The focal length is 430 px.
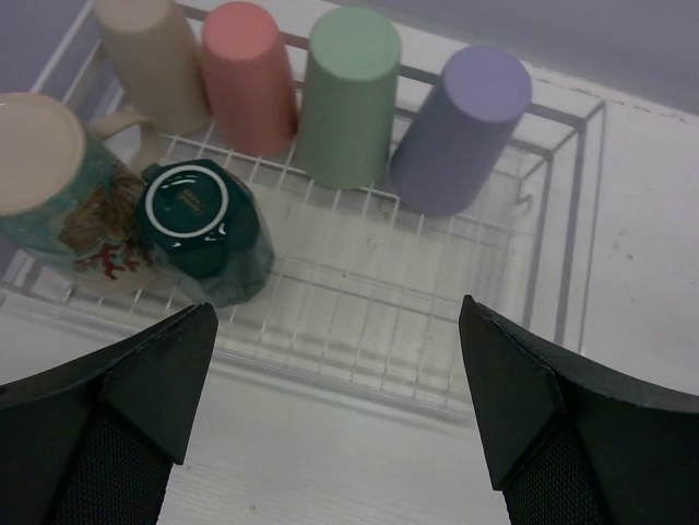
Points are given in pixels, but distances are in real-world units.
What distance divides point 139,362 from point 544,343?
98 mm

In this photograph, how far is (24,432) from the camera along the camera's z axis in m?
0.068

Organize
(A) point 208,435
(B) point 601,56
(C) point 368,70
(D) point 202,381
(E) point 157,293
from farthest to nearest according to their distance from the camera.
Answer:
(B) point 601,56 → (E) point 157,293 → (A) point 208,435 → (C) point 368,70 → (D) point 202,381

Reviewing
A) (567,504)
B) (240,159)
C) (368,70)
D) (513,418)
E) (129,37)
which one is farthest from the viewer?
(240,159)

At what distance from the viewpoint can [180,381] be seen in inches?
4.85

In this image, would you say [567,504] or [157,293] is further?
[157,293]

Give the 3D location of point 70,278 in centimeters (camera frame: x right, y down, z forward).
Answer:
(-19.9, 0.9, 29.3)

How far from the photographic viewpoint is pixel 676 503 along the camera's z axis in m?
0.052

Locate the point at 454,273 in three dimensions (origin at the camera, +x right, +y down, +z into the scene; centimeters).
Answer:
(9.7, 0.8, 41.9)

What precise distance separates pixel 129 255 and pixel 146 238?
5.3 cm

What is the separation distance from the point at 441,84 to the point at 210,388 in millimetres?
303

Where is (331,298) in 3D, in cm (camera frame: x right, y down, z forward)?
(-2.3, 3.0, 40.0)

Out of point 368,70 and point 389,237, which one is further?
point 389,237

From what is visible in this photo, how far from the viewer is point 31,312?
0.371 meters

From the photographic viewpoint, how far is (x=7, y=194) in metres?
0.213

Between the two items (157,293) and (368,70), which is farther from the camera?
(157,293)

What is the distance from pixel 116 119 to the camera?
29.6 cm

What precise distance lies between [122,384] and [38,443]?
2.4 centimetres

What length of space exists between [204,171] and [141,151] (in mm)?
140

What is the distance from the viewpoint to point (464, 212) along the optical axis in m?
0.439

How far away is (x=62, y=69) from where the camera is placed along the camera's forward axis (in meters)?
0.330

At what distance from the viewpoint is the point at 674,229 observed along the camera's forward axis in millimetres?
457

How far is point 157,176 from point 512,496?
0.794 feet
